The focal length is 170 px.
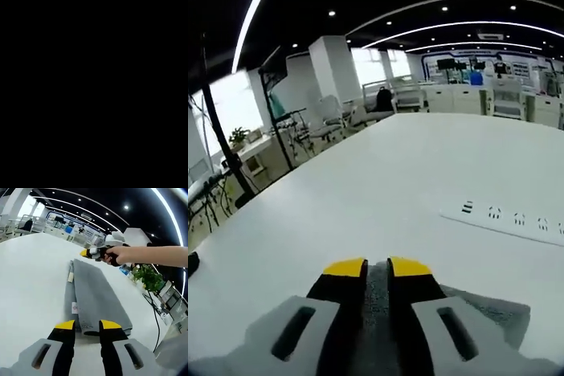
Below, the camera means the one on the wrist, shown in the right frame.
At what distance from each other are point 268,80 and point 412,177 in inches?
69.64

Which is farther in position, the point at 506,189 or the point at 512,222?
the point at 506,189

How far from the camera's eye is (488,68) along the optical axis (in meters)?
1.927

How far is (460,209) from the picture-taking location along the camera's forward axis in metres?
0.221

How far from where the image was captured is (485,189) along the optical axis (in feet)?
0.781

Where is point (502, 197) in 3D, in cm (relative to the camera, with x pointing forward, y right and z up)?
(21.3, 19.9, -1.6)

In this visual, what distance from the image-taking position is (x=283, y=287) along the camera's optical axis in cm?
17.0

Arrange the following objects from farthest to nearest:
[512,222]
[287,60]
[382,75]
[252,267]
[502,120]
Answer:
[382,75]
[287,60]
[502,120]
[252,267]
[512,222]

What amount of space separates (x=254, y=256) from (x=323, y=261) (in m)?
0.143

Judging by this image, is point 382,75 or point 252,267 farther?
point 382,75

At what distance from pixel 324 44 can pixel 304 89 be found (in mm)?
1429

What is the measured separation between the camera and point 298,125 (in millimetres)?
1834

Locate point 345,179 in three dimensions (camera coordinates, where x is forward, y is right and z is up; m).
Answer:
(0.366, -0.067, 0.018)

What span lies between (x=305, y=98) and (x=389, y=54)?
3.640m

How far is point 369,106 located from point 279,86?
9.313 ft

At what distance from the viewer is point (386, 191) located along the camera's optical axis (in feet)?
0.980

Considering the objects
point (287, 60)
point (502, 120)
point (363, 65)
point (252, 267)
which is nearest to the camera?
point (252, 267)

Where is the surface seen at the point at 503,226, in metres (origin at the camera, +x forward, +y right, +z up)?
(0.172, 0.168, -0.052)

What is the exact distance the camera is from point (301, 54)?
133.16 inches

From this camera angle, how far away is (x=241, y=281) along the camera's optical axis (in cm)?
17.5

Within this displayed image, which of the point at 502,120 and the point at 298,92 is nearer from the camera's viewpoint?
the point at 502,120

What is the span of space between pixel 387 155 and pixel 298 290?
0.353 m

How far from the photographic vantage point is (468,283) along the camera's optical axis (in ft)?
0.442
